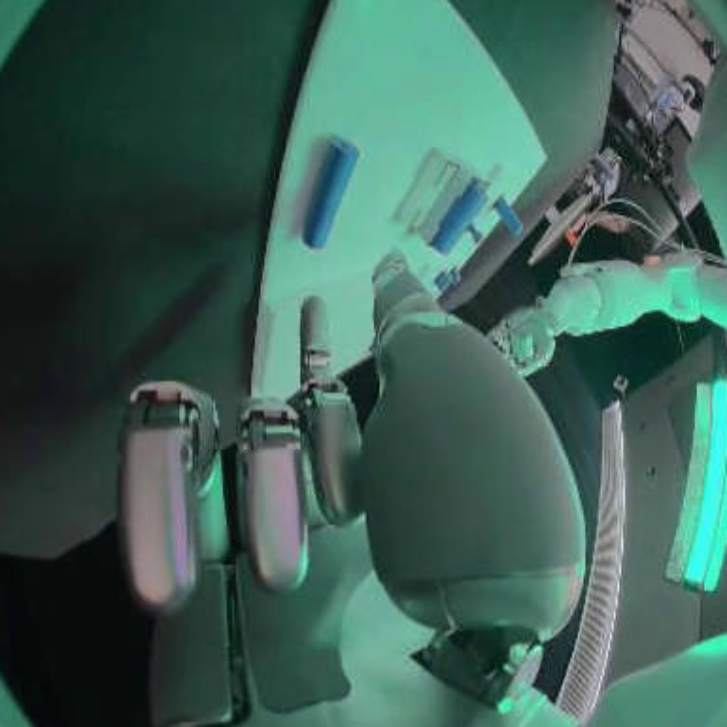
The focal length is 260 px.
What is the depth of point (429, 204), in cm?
18.1
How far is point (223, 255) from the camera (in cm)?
11.9
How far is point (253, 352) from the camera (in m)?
0.205
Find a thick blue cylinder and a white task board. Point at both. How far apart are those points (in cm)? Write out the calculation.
Thick blue cylinder: pixel (338, 165), depth ~ 10.2 cm
White task board: pixel (376, 99), depth ~ 9.8 cm
Offset across the image ~ 3.7 cm
Depth offset = 10.2 - 9.8 = 0.4 cm
Straight-line distance = sqrt(offset across the image**2 + depth offset**2) = sqrt(3.7**2 + 0.4**2) = 3.7 cm
